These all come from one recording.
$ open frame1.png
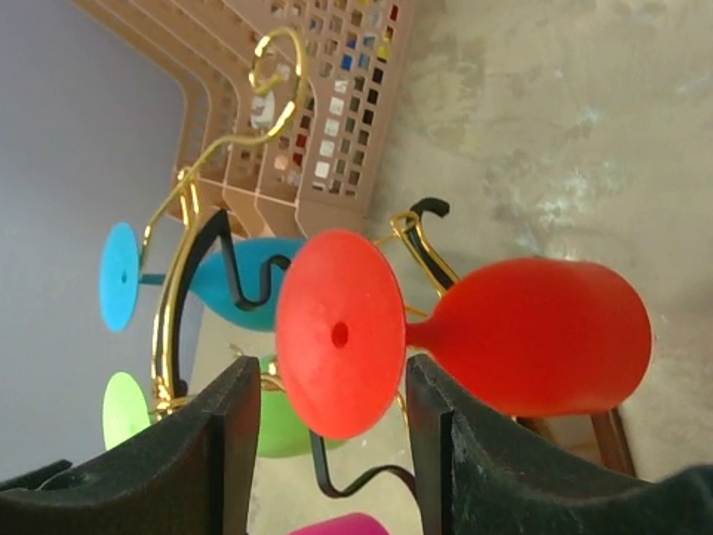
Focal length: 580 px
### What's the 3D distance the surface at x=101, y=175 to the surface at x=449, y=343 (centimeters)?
Approx. 70.0cm.

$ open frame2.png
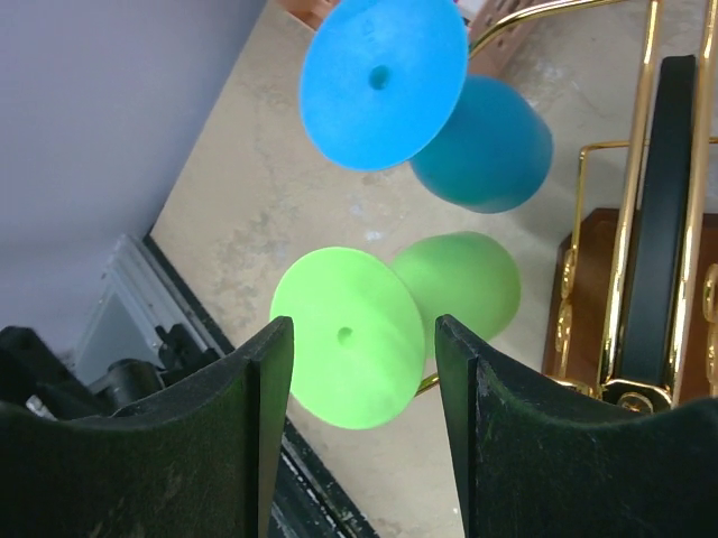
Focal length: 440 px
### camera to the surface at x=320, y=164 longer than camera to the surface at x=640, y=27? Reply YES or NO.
YES.

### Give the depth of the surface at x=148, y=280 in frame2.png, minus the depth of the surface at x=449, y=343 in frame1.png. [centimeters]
44.2cm.

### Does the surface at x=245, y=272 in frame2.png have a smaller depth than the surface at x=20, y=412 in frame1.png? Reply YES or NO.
YES.

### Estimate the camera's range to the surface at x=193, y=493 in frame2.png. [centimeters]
Approx. 6.6cm.

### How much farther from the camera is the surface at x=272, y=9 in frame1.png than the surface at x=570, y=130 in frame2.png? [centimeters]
13.1cm.

